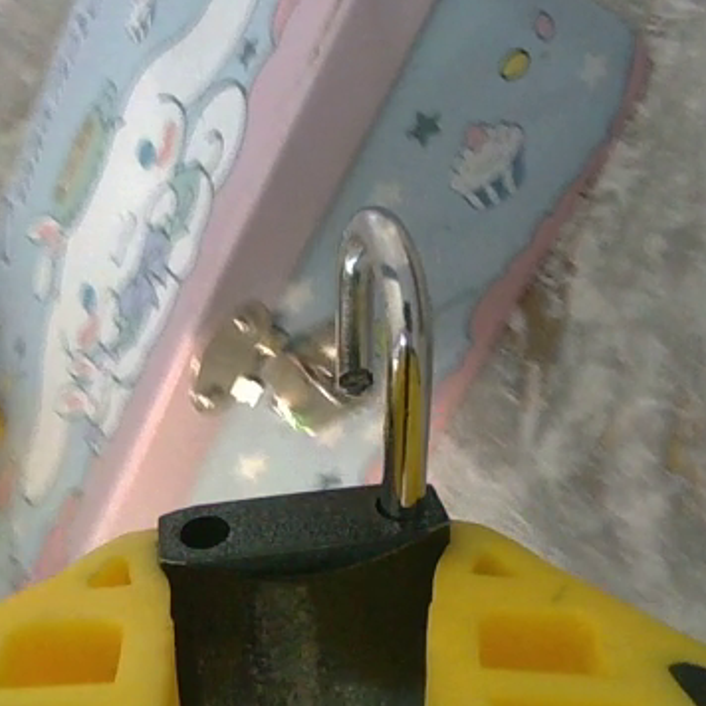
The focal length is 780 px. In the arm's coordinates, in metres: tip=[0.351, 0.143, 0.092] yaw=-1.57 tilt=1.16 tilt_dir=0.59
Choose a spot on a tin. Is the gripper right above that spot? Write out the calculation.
Tin: pixel (147, 147)
Spot straight below the gripper: (637, 588)
Error right in the picture ≈ -0.045 m
Error up in the picture ≈ 0.086 m
Picture right, in the arm's axes = (cos(yaw), sin(yaw)) = (cos(-1.57), sin(-1.57)) = (0.001, -1.000)
Picture up, in the arm's axes = (-sin(yaw), cos(yaw)) = (1.000, 0.001)
Move = error right · picture right + error up · picture up = -0.045 · (0.001, -1.000) + 0.086 · (1.000, 0.001) = (0.086, 0.045) m
Goal = tip + move = (0.351, 0.143) + (0.086, 0.045) = (0.437, 0.188) m
Distance to move = √(0.086² + 0.045²) = 0.097 m
Lined up (within 0.02 m)? 0.097 ≥ 0.02, so no
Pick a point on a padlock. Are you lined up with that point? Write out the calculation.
Padlock: pixel (286, 623)
Spot straight below the gripper: (637, 588)
Error right in the picture ≈ 0.009 m (measured parallel to the ground, though from here the point appears left of the landing spot)
Error up in the picture ≈ -0.005 m
Picture right, in the arm's axes = (cos(yaw), sin(yaw)) = (cos(-1.57), sin(-1.57)) = (0.001, -1.000)
Picture up, in the arm's axes = (-sin(yaw), cos(yaw)) = (1.000, 0.001)
Move = error right · picture right + error up · picture up = 0.009 · (0.001, -1.000) + (-0.005) · (1.000, 0.001) = (-0.005, -0.009) m
Goal = tip + move = (0.351, 0.143) + (-0.005, -0.009) = (0.346, 0.134) m
Distance to move = √((-0.005)² + (-0.009)²) = 0.010 m
Lined up (within 0.02 m)? 0.010 < 0.02, so yes
